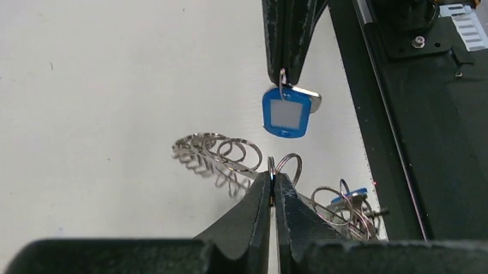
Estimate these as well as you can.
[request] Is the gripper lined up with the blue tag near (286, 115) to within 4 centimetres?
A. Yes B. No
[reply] A. Yes
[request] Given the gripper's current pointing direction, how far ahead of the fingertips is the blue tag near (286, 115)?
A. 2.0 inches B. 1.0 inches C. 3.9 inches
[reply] B. 1.0 inches
